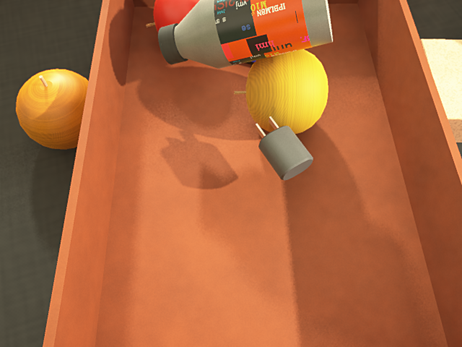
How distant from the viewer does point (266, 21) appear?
27.5 cm

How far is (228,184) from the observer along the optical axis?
0.338m

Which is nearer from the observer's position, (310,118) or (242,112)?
(310,118)

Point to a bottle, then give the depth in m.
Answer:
[245, 31], 0.281 m

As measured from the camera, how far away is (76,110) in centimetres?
31.4

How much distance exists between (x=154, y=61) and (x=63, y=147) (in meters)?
0.131

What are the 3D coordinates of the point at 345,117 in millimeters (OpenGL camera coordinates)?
(107, 52, -371)

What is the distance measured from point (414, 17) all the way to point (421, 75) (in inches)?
6.80

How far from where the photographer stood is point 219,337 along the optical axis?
281 millimetres

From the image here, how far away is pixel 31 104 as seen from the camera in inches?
12.10

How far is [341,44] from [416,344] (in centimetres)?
28.9

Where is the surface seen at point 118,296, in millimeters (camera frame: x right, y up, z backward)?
(-83, -91, -294)

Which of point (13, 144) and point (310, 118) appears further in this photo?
point (13, 144)

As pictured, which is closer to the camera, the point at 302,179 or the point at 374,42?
the point at 302,179

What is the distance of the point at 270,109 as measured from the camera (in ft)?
1.023

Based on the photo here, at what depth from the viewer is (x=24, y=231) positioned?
1.051 feet

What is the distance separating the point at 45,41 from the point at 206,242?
282 millimetres

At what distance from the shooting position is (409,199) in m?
0.332
